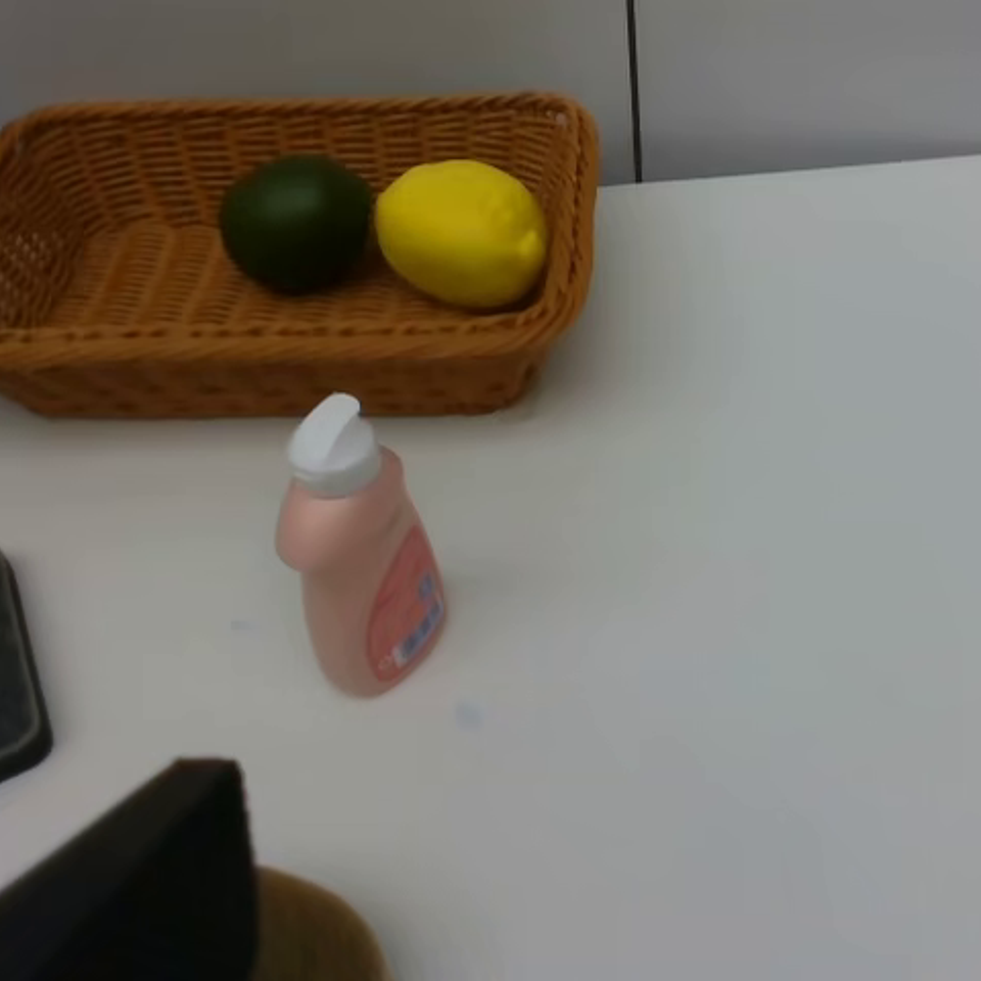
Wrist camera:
Left/right direction to push the lemon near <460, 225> to the green lime: left.
Horizontal move in the image needed to bring the pink bottle to the tan basket near <164, 338>: left.
Looking at the image, the pink bottle is positioned relative to the lemon in this vertical direction: down.
Looking at the image, the tan basket near <164, 338> is positioned relative to the pink bottle in this vertical direction: up.
The green lime is the target; the vertical direction the pink bottle needs to travel in the image is up.
